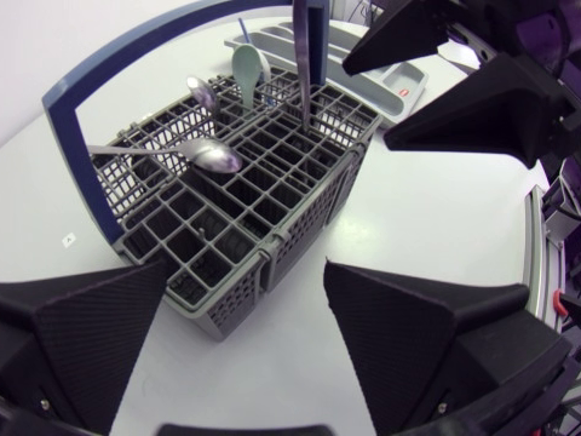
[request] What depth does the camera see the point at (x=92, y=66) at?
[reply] 2.8 in.
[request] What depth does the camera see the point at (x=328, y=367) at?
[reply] 8.5 in.
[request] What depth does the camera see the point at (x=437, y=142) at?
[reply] 4.4 in.
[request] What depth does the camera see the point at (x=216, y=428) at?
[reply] 6.8 in.
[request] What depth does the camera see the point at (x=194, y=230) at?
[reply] 5.5 in.
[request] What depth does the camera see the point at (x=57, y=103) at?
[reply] 2.6 in.
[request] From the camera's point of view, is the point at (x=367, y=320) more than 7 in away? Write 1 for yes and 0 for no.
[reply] 0
